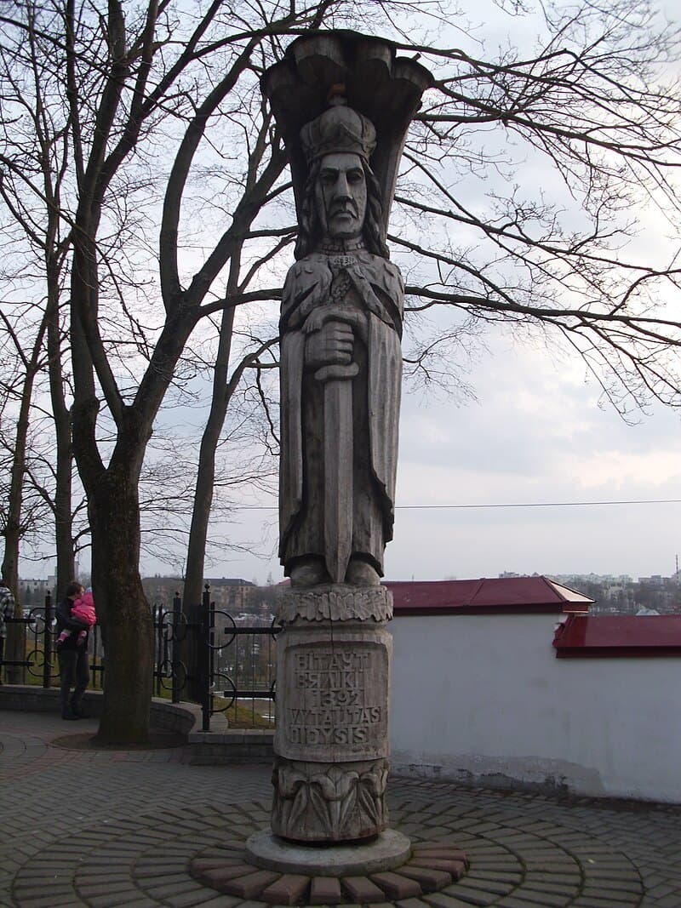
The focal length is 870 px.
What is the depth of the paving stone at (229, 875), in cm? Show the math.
Edges: (201, 880), (259, 870)
Physical size ≈ 27.9 cm
Apparent size = √((259 − 201)² + (880 − 870)²) = 59 px
Depth = focal length × physical size ÷ apparent size = 870 × 27.9 ÷ 59 = 411.4 cm
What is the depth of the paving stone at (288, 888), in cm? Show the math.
Edges: (264, 889), (306, 892)
Physical size ≈ 18.5 cm
Apparent size = √((306 − 264)² + (892 − 889)²) = 42 px
Depth = focal length × physical size ÷ apparent size = 870 × 18.5 ÷ 42 = 383.2 cm
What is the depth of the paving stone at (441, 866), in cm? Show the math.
Edges: (407, 867), (467, 867)
Physical size ≈ 28.7 cm
Apparent size = 467 − 407 = 60 px
Depth = focal length × physical size ÷ apparent size = 870 × 28.7 ÷ 60 = 416.1 cm
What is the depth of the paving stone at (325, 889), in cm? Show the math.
Edges: (310, 892), (341, 892)
Physical size ≈ 13.8 cm
Apparent size = 341 − 310 = 31 px
Depth = focal length × physical size ÷ apparent size = 870 × 13.8 ÷ 31 = 387.3 cm
